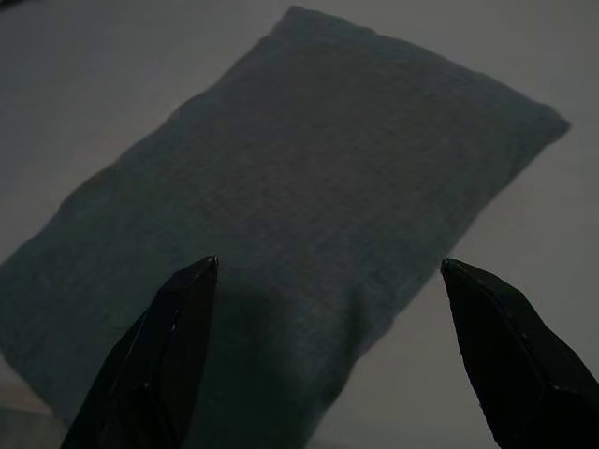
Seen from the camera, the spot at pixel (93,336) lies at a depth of 0.189 meters.
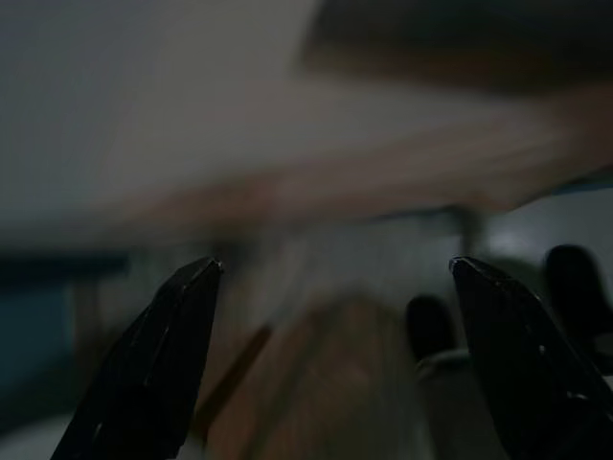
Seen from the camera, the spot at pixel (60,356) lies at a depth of 0.906 meters.
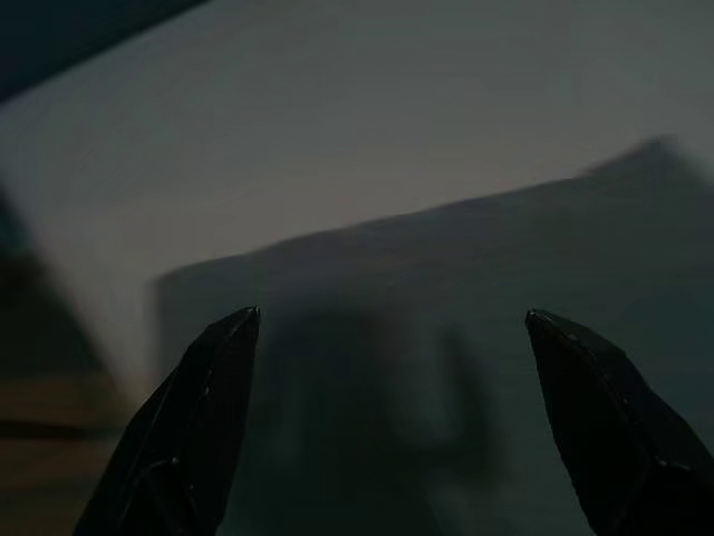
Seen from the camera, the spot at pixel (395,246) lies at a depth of 0.235 meters.
